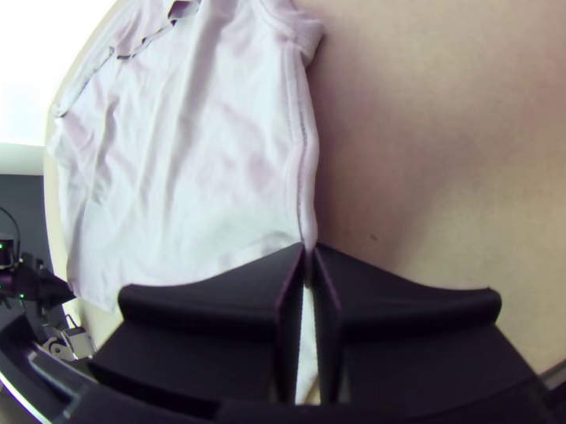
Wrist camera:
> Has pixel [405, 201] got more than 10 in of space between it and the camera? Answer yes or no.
no
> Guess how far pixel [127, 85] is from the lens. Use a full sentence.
The distance between the camera and pixel [127, 85] comes out to 9.8 in.
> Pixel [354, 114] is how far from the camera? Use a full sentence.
Relative to the camera, pixel [354, 114] sits at a depth of 5.4 in.
